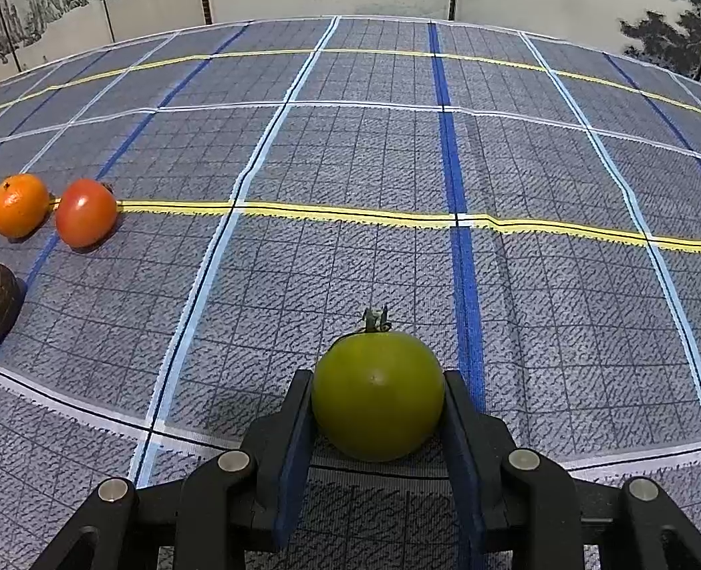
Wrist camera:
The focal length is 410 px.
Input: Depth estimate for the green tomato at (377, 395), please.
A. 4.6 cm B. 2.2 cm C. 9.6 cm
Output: C. 9.6 cm
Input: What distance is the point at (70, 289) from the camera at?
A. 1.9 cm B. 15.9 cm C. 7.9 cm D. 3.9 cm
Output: B. 15.9 cm
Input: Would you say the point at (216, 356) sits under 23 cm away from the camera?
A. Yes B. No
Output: A. Yes
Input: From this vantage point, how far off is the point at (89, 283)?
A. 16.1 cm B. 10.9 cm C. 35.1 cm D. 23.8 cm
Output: A. 16.1 cm
